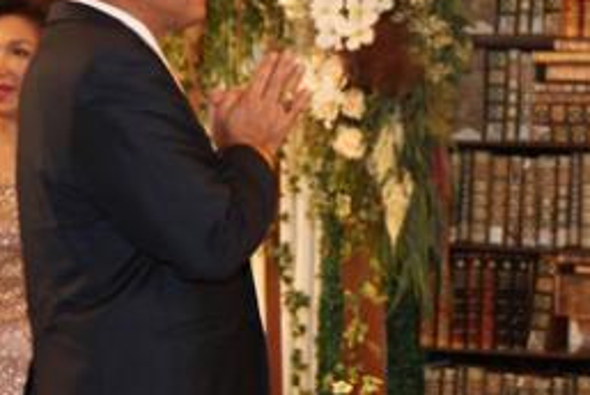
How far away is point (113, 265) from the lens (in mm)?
2200

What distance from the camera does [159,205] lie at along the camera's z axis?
6.95 ft

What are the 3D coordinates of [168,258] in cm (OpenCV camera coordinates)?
(-16, 8, 213)

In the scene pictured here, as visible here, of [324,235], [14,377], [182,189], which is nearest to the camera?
[182,189]

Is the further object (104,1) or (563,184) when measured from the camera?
(563,184)

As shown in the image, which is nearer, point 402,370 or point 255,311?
point 255,311

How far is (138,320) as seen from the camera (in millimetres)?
2185

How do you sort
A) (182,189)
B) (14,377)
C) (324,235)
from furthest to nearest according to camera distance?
(324,235) > (14,377) > (182,189)

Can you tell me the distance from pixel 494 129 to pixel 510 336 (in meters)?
0.72

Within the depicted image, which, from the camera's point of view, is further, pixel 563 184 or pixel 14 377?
pixel 563 184

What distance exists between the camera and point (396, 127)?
3.74m

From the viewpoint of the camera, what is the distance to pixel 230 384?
7.28 ft

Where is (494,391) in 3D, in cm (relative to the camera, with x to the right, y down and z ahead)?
(68, 67, 553)

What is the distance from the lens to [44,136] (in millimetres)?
2229

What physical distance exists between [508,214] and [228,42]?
2.01m

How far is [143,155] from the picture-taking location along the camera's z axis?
84.1 inches

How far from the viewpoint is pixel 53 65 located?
2234mm

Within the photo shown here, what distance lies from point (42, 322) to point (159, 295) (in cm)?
18

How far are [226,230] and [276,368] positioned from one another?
9.01 ft

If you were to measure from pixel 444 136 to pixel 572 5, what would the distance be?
6.29 ft

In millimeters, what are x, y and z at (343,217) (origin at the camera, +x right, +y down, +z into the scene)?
(116, 47, 3917)

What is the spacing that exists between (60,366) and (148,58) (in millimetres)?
429

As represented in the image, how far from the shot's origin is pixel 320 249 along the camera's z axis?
5450mm
